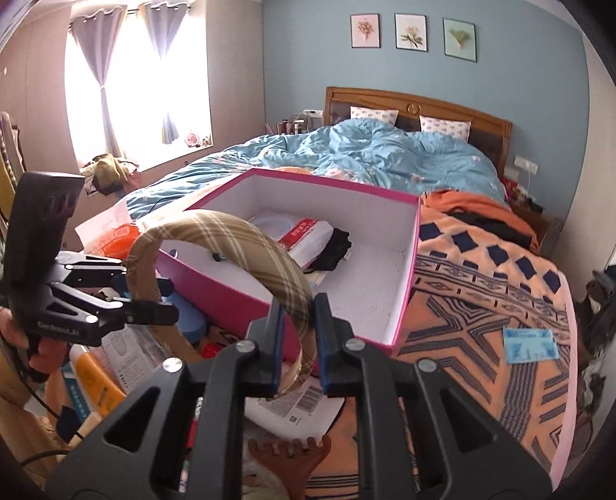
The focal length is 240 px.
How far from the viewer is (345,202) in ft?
1.178

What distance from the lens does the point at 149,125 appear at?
189.9cm

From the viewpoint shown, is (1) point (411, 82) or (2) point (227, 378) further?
(1) point (411, 82)

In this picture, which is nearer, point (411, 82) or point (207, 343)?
point (207, 343)

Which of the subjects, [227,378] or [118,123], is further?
[118,123]

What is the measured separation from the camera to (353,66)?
178.9 cm

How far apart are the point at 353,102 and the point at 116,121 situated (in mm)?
2328

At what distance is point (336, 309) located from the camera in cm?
28.4

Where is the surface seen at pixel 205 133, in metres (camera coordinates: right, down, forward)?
(-1.036, -1.200, 2.309)

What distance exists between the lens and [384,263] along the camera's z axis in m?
0.343

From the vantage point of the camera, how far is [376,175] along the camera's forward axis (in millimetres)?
918

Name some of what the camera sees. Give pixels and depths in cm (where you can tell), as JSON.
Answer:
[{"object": "box", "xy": [230, 304], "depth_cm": 20.1}, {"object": "patterned blanket", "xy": [481, 308], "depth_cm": 25.2}, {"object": "blue card", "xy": [531, 343]}, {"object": "headband", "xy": [230, 235], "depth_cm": 10.6}, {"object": "wooden comb", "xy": [292, 454]}]

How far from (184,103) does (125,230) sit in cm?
243.0

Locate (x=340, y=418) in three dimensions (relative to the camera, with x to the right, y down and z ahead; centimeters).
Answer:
(4.0, 17.0, 17.7)

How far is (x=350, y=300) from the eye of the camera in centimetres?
29.4

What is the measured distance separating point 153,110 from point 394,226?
2.611 meters

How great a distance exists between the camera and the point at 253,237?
0.358 feet

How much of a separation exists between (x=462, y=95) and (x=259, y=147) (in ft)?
5.631
